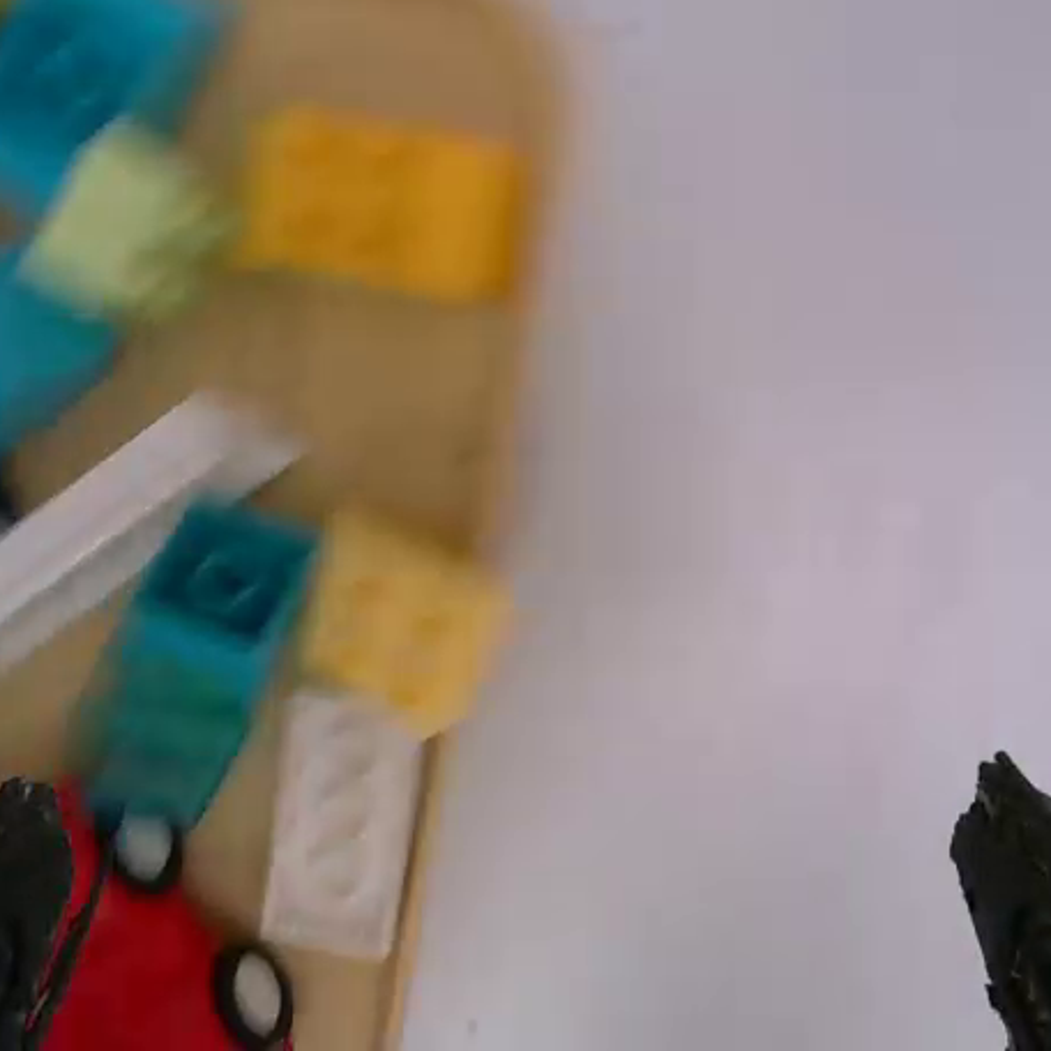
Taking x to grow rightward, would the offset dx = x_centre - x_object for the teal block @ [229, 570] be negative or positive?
positive
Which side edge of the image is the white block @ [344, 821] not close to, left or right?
right
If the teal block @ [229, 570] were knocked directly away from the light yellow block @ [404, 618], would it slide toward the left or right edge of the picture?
left
